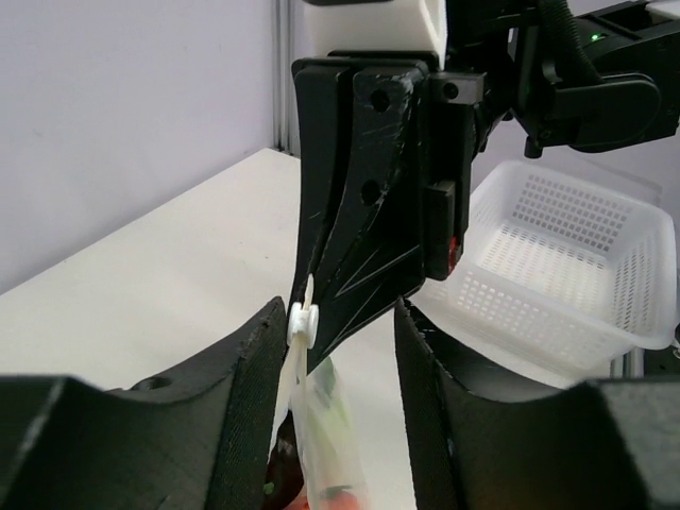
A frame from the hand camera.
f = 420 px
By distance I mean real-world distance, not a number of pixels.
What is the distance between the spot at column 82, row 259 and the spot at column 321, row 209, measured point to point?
Roughly 55.2 cm
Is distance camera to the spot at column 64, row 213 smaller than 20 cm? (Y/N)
N
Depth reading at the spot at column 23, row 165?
Roughly 50.8 cm
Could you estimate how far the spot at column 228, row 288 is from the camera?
Roughly 56.9 cm
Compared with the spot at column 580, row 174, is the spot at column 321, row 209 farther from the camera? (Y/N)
N
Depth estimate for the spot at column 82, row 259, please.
Roughly 58.9 cm
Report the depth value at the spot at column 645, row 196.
Roughly 65.7 cm
